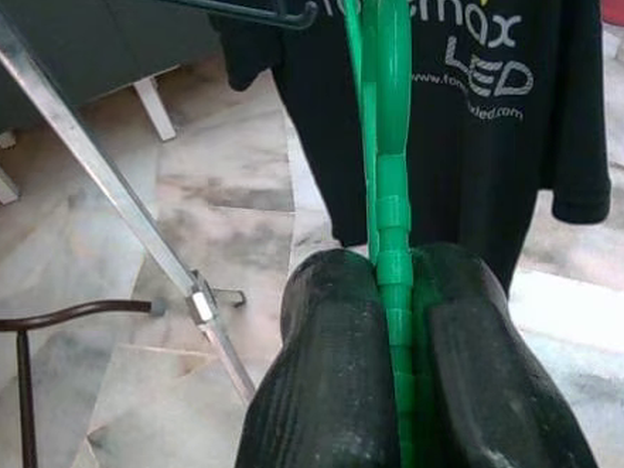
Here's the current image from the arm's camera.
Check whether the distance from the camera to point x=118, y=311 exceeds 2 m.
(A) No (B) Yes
A
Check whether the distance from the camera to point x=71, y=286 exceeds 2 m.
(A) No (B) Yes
A
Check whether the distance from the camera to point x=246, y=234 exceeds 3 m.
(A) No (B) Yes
A
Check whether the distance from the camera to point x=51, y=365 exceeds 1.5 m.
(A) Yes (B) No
B
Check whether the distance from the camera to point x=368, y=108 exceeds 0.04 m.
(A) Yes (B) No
A
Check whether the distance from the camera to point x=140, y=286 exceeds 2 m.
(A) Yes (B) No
B
